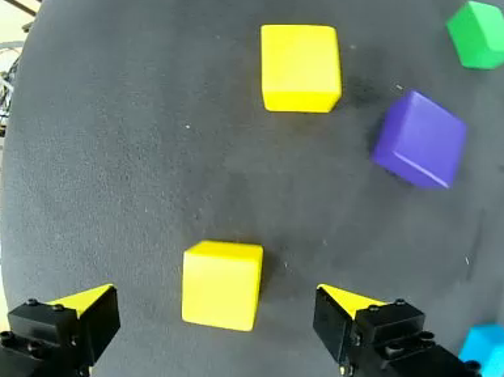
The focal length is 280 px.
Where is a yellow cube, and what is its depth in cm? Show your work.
Position in the image: (221, 284)
Edge pixels: (182, 280), (260, 289)
Size in the image = sqrt((260 - 182)^2 + (289 - 280)^2) = 79 px
True size ≈ 3.0 cm
Distance = focal length * true size / size in the image = 280 * 3.0 / 79 = 10.6 cm
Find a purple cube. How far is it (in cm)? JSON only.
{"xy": [419, 140], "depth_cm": 8.5}
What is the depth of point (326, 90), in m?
0.093
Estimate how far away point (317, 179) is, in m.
0.122
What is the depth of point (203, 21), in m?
0.130
